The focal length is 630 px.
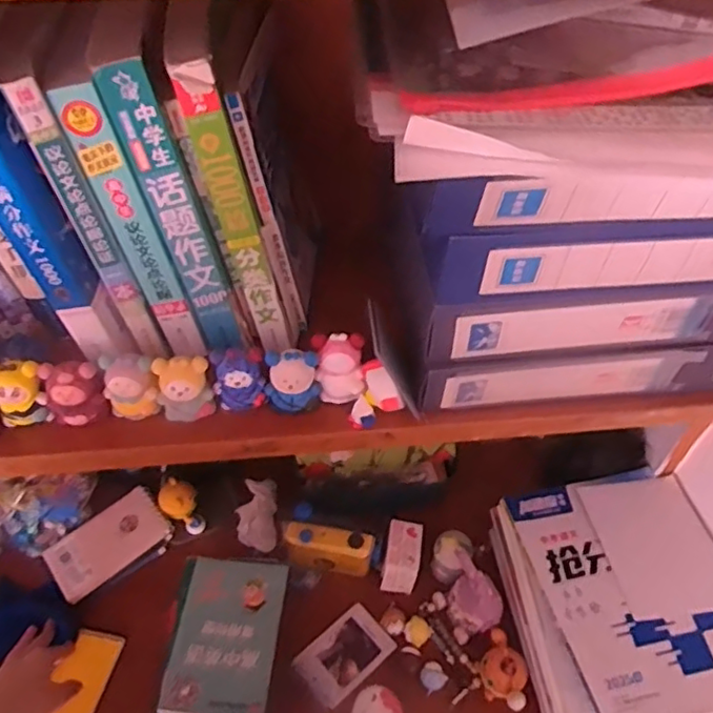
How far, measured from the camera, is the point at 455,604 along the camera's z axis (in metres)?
0.71

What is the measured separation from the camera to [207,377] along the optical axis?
46.5cm

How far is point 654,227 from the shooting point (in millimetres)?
357

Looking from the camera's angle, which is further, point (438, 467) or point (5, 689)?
point (438, 467)

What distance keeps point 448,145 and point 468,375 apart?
19.9 cm

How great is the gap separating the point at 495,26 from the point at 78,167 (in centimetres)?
24.9

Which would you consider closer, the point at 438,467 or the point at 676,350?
the point at 676,350

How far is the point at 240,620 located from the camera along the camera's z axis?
64.3cm

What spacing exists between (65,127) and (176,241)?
0.10 meters

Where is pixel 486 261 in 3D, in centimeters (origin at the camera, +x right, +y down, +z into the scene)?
(7.5, -5.5, 36.7)

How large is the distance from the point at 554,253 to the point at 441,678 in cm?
50.2

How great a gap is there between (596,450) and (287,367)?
48.9 cm

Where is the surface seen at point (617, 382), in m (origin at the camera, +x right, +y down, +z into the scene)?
(0.193, 0.019, 0.470)

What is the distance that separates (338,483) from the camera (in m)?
0.80

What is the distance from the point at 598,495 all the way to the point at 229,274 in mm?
515

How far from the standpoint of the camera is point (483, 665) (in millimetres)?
666

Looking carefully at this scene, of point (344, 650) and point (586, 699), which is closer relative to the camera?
point (586, 699)

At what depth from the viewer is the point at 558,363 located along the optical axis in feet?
1.48

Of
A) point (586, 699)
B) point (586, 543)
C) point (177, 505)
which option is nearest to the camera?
point (586, 699)

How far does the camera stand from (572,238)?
358 mm

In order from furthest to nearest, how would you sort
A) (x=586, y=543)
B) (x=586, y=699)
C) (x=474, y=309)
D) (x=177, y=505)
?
(x=177, y=505), (x=586, y=543), (x=586, y=699), (x=474, y=309)

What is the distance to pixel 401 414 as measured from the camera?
1.566ft

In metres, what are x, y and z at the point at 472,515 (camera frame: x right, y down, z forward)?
(0.144, 0.198, 0.787)
